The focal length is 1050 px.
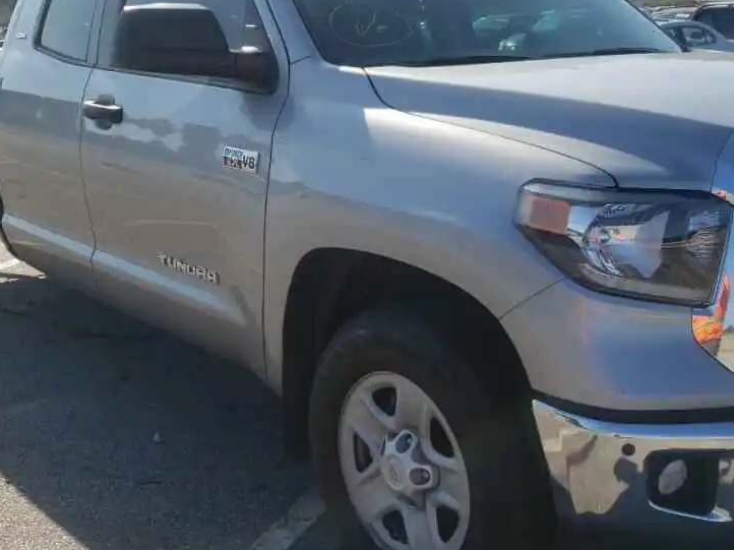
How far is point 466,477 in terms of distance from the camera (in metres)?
2.59

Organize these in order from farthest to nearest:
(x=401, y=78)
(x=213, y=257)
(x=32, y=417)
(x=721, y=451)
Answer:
(x=32, y=417) > (x=213, y=257) > (x=401, y=78) > (x=721, y=451)

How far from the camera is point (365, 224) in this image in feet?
9.00

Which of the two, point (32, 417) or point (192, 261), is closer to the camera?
point (192, 261)

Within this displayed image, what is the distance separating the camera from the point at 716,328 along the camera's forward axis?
7.26ft

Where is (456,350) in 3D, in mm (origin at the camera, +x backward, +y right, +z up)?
(-2539, 218, -181)

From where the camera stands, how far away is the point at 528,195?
2365mm

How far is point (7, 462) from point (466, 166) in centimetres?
242

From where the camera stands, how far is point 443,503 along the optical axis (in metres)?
2.75

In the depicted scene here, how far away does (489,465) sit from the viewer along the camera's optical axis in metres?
2.50

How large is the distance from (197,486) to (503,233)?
6.22ft

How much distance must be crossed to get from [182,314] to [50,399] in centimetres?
125

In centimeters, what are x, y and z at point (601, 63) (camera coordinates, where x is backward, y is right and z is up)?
(-319, 72, 65)

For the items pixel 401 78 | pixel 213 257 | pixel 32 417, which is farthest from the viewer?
pixel 32 417

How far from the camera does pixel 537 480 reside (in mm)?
2509

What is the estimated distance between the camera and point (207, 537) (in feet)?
11.3

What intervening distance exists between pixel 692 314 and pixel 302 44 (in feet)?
5.01

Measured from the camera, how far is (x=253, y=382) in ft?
15.6

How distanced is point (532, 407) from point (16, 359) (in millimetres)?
3476

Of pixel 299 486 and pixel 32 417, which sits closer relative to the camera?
pixel 299 486

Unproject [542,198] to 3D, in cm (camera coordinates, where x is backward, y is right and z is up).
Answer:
(-234, 39, 17)

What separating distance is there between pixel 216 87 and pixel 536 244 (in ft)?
4.77

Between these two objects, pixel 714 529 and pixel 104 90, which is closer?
pixel 714 529
